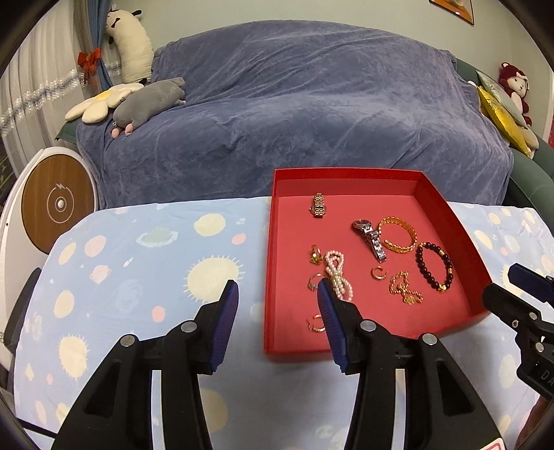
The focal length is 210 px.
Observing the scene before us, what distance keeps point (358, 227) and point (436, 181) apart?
69.6 cm

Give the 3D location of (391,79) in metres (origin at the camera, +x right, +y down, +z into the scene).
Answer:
(0.592, -0.806, 0.792)

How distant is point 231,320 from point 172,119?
2.992 feet

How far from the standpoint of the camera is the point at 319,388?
0.474ft

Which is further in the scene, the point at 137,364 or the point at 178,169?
the point at 178,169

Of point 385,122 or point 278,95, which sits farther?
point 278,95

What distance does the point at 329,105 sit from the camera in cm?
68.4

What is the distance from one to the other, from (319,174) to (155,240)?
0.256 meters

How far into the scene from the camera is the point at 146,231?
292 mm

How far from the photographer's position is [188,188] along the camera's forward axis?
0.804 m

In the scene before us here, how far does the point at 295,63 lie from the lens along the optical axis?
80.8 centimetres

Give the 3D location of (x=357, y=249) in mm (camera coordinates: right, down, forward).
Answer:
(95, 20, 247)

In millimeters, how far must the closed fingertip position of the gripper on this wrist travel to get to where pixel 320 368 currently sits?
95

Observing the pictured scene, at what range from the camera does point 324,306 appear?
0.103m

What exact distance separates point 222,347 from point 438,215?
30.9cm

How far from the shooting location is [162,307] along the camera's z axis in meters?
0.204

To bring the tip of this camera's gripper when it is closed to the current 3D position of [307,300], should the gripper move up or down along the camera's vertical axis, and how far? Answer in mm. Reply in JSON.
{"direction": "down", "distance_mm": 33}

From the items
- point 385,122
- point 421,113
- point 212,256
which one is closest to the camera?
point 212,256

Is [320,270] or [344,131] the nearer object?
[320,270]

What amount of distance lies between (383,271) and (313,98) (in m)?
0.812

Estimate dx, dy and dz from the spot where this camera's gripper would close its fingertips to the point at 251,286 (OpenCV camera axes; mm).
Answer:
(-29, 22, 92)

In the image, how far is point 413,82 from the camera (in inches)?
30.65

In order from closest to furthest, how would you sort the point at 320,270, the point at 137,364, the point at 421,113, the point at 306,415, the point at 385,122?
the point at 137,364 < the point at 306,415 < the point at 320,270 < the point at 385,122 < the point at 421,113

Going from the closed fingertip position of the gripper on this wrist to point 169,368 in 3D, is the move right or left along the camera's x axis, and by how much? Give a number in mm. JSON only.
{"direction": "left", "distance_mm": 35}

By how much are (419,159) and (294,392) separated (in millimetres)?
830

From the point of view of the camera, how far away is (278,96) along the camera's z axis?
81.3 cm

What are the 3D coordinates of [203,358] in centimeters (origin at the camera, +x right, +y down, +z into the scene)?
(-2.7, 4.5, 6.4)
